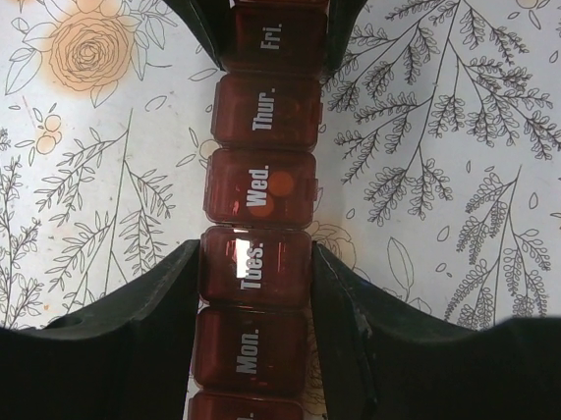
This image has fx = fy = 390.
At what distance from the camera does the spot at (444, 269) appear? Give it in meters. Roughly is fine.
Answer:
approx. 0.15 meters
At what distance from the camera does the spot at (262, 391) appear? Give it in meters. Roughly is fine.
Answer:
approx. 0.13 meters
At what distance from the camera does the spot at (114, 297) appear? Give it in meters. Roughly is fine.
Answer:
approx. 0.09 meters
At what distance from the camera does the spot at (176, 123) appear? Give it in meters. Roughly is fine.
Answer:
approx. 0.17 meters
